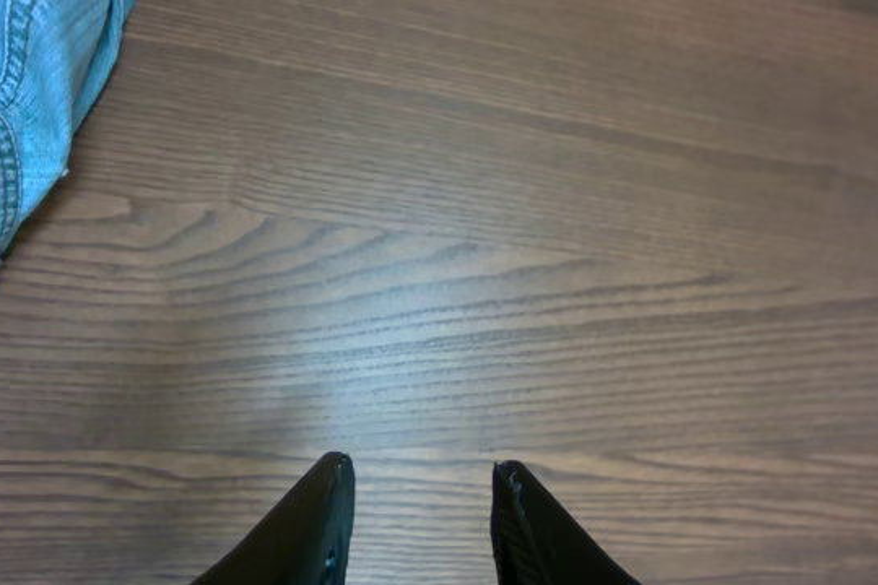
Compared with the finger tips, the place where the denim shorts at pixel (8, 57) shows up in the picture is higher.
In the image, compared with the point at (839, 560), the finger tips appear higher.
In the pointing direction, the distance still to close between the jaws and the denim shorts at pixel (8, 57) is 7 in.
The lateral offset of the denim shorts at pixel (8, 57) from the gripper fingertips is 7 in to the left.
